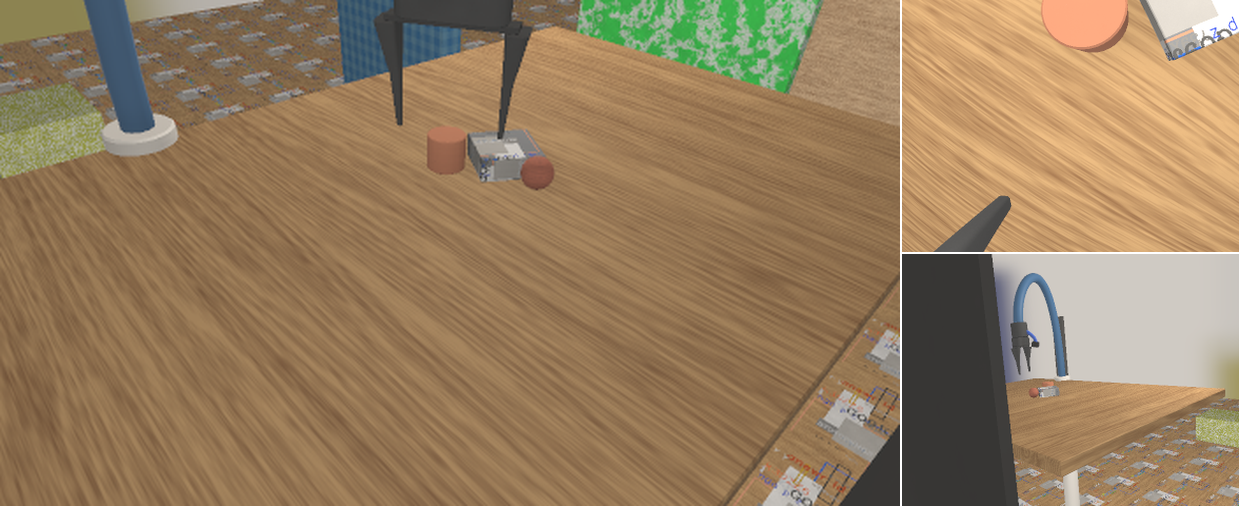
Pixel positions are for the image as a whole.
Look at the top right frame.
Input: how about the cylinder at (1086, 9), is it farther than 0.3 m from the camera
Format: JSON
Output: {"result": false}
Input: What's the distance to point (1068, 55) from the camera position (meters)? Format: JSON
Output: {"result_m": 0.194}
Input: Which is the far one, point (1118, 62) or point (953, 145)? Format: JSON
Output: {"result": "point (953, 145)"}
